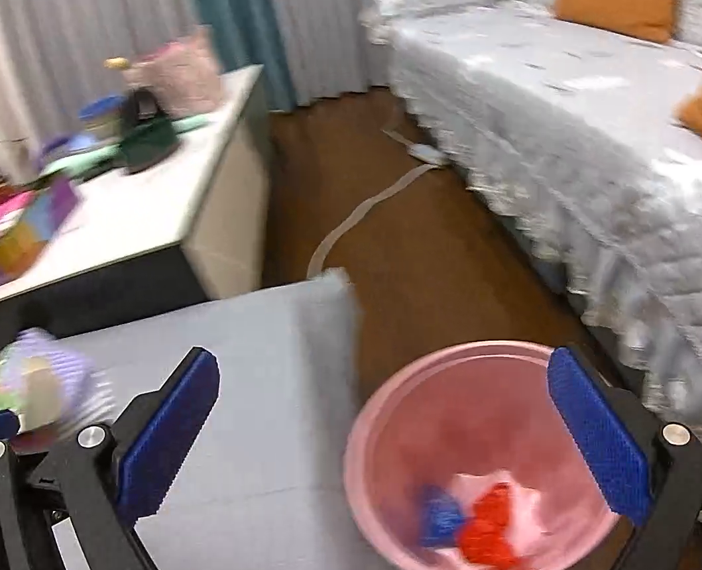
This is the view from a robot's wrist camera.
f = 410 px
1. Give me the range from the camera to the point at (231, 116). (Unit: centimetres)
78 centimetres.
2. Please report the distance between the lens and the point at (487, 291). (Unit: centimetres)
81 centimetres.
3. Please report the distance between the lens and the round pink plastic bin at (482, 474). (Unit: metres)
0.52 metres.
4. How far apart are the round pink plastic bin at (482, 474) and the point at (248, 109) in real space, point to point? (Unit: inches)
38 inches.
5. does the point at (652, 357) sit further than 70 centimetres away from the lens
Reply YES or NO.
NO.
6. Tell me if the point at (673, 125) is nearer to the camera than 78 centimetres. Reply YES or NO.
YES.
